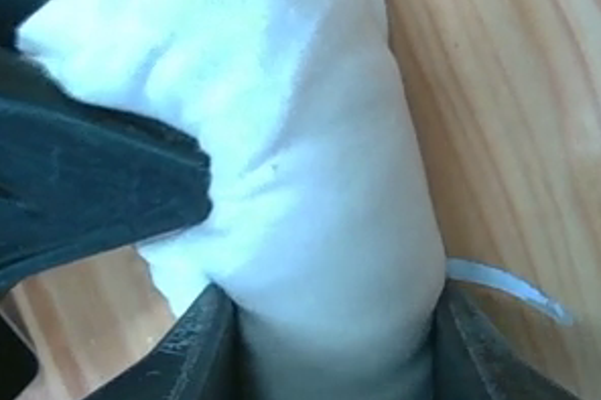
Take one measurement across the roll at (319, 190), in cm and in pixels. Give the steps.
True size ≈ 4.9 cm
Edges: (148, 268), (418, 146)
Apparent size = √((418 - 148)² + (268 - 146)²) = 296 px
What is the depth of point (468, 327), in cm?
12.1
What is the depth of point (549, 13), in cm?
12.6
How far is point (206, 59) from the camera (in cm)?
12.8
